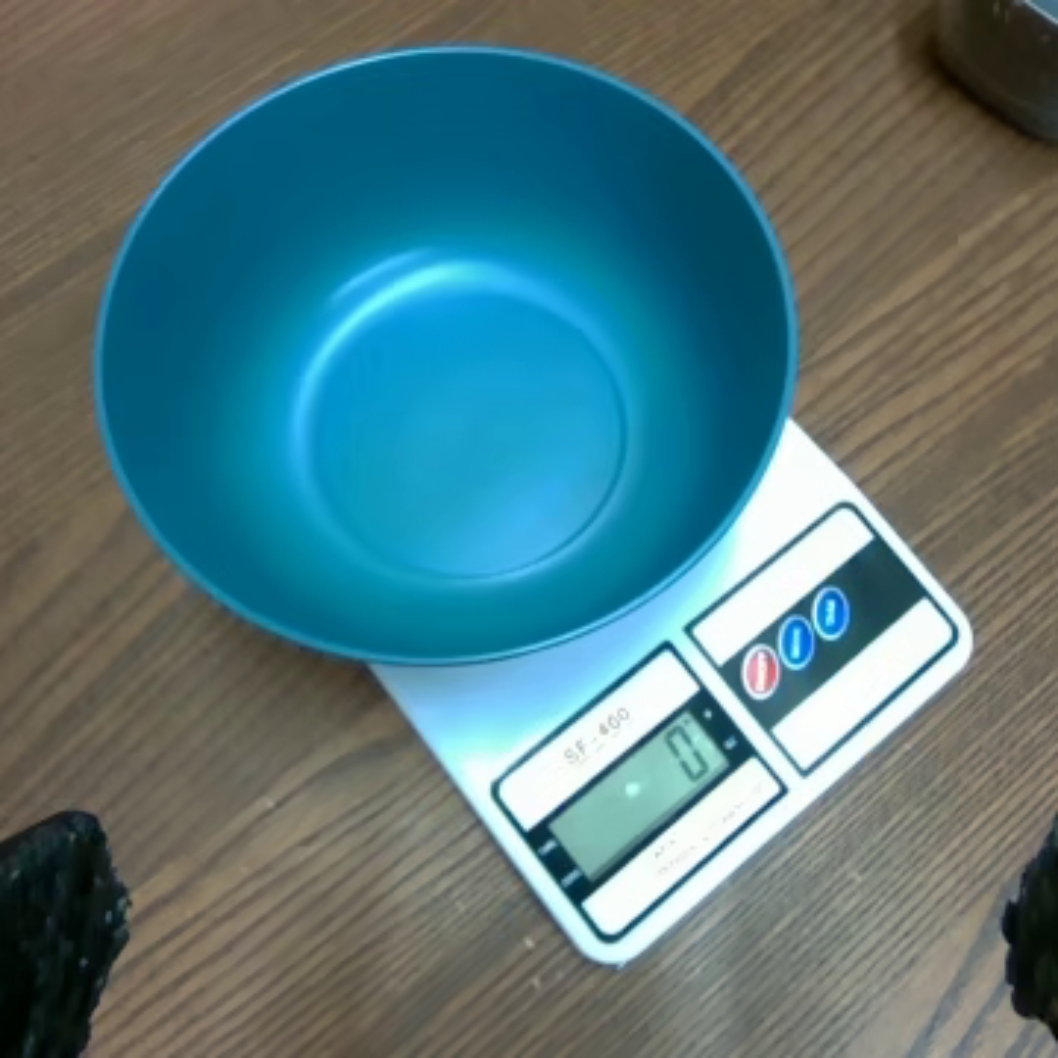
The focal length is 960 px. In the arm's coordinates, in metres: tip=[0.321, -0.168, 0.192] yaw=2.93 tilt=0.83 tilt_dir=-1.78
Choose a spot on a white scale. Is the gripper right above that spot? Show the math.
White scale: pixel (636, 747)
Spot straight below the gripper: (577, 889)
Error right in the image ≈ 0.016 m
Error up in the image ≈ 0.038 m
Image right, in the arm's axes = (cos(yaw), sin(yaw)) = (cos(2.93), sin(2.93)) = (-0.978, 0.210)
Image up, in the arm's axes = (-sin(yaw), cos(yaw)) = (-0.210, -0.978)
Move = error right × image right + error up × image up = 0.016 × (-0.978, 0.210) + 0.038 × (-0.210, -0.978) = (-0.024, -0.034) m
Goal = tip + move = (0.321, -0.168) + (-0.024, -0.034) = (0.297, -0.202) m
Distance to move = √((-0.024)² + (-0.034)²) = 0.042 m
Lined up (within 0.02 m)? 0.042 ≥ 0.02, so no
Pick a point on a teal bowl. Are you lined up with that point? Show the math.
Teal bowl: pixel (448, 362)
Spot straight below the gripper: (577, 889)
Error right in the image ≈ -0.043 m
Error up in the image ≈ 0.152 m
Image right, in the arm's axes = (cos(yaw), sin(yaw)) = (cos(2.93), sin(2.93)) = (-0.978, 0.210)
Image up, in the arm's axes = (-sin(yaw), cos(yaw)) = (-0.210, -0.978)
Move = error right × image right + error up × image up = -0.043 × (-0.978, 0.210) + 0.152 × (-0.210, -0.978) = (0.010, -0.158) m
Goal = tip + move = (0.321, -0.168) + (0.010, -0.158) = (0.331, -0.326) m
Distance to move = √(0.010² + (-0.158)²) = 0.158 m
Lined up (within 0.02 m)? 0.158 ≥ 0.02, so no
